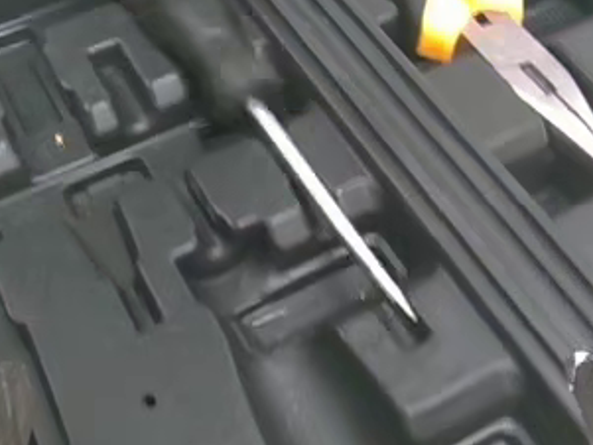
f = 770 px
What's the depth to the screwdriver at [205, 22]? About 23.1 cm
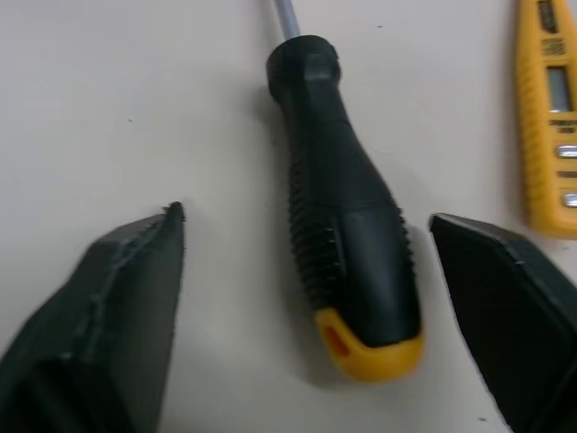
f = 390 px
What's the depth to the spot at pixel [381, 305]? About 7.7 cm
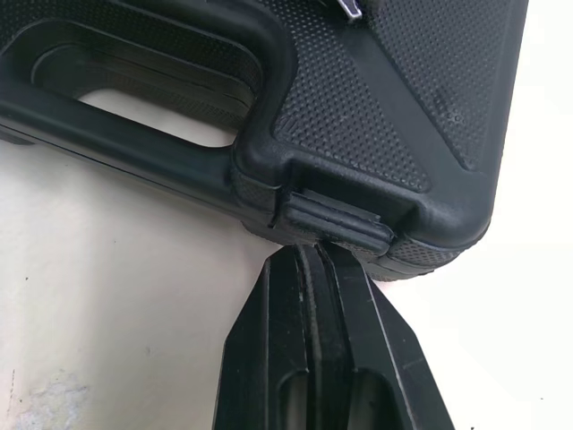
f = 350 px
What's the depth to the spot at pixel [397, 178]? About 8.3 cm
